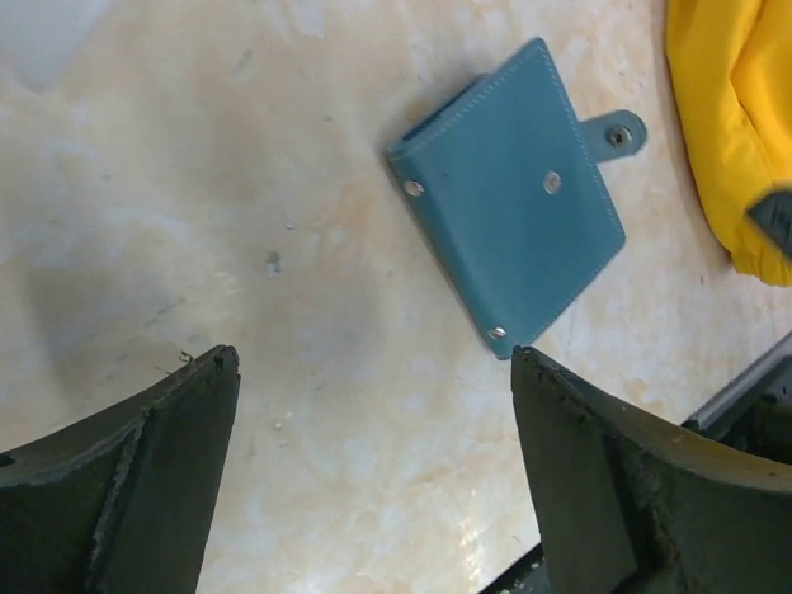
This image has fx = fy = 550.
From the tips of the fingers, how far is it to the yellow cloth seen at column 785, row 51?
A) 327 mm
B) 491 mm
Answer:
A)
How far is the teal-blue stitched folding card holder seen at column 493, row 163 from me, looking through this camera?
A) 455 mm
B) 2183 mm
C) 997 mm
D) 208 mm
Answer:
D)
Which way is the teal-blue stitched folding card holder seen at column 493, row 163, left or right of the gripper jaws?
A) right
B) left
Answer:
A)
